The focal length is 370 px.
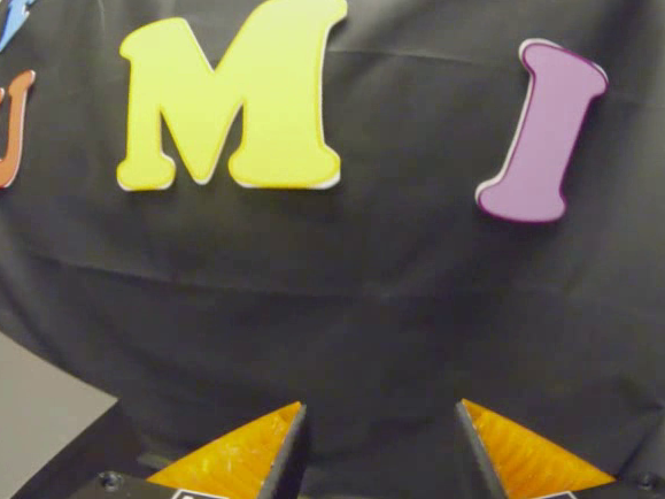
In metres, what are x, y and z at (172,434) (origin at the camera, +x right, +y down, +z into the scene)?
(-0.435, 0.527, 0.773)

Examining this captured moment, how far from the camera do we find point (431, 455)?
0.660 m

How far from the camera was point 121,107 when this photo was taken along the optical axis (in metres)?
0.473

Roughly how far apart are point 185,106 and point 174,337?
466 mm

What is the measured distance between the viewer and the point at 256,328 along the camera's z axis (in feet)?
1.963

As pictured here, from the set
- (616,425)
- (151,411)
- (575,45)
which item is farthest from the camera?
(151,411)

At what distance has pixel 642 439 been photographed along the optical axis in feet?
1.247

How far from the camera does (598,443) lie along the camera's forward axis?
0.439m

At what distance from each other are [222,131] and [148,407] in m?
0.745

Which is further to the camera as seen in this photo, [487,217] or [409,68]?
[487,217]

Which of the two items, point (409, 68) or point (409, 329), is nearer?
point (409, 68)

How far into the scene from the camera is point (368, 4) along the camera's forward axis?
36.8 cm

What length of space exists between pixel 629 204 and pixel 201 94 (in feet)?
2.016

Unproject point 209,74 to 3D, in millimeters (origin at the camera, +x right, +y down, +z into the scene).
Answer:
(-171, -263, 417)

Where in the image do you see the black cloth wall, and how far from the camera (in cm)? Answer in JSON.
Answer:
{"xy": [380, 306], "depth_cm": 54.2}

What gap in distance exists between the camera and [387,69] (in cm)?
40.2

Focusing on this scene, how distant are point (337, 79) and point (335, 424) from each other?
0.695m

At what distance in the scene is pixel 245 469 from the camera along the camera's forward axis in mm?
90
